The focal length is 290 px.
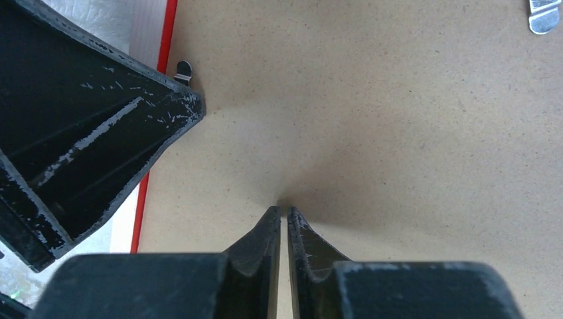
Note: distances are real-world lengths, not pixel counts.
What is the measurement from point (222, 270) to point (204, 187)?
0.133 metres

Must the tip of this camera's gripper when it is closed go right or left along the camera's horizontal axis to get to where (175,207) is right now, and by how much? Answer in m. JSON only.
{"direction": "left", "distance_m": 0.064}

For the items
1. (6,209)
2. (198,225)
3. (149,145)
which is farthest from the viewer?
(198,225)

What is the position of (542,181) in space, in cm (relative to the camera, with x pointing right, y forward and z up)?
(10.5, 11.7, -0.7)

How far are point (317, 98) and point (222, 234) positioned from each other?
100mm

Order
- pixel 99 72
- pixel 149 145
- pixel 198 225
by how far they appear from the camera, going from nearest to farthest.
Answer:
pixel 99 72, pixel 149 145, pixel 198 225

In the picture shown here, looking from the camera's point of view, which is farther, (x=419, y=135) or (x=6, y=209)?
(x=419, y=135)

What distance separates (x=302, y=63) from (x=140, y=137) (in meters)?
0.069

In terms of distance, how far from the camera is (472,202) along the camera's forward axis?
0.414ft

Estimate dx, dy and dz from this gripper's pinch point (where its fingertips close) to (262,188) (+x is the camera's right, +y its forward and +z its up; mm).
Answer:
(-11, 2, 13)

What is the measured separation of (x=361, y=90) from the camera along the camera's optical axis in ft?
0.377

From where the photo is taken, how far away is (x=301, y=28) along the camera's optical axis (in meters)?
0.114

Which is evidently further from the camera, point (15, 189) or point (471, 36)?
point (471, 36)

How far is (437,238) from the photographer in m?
0.138

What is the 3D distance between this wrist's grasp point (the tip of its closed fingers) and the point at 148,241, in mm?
103

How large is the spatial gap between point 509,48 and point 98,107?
0.139m

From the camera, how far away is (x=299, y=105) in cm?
12.5

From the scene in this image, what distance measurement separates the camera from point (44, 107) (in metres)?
0.075

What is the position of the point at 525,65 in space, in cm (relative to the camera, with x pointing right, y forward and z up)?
(8.5, 10.1, 3.5)

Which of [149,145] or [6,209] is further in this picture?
[149,145]

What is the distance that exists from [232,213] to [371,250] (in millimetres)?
78

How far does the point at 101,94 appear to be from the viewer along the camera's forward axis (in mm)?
89

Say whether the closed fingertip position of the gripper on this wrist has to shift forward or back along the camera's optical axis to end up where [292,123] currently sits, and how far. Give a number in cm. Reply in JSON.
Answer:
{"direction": "back", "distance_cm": 1.8}

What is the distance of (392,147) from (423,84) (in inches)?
1.08

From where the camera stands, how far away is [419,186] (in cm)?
12.9

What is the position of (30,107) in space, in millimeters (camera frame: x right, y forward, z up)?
(-65, 72, 14)

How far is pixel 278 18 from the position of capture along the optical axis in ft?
0.376
